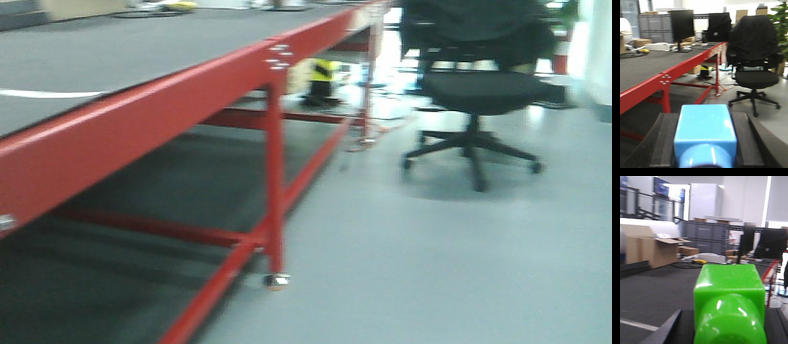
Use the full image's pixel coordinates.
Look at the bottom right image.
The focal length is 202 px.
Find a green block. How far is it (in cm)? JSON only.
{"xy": [730, 286], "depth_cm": 9.4}
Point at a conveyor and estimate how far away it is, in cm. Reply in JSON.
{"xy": [640, 294], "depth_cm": 106.7}
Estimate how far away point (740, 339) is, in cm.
7.9
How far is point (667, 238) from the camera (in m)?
1.784
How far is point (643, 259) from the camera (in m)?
1.682
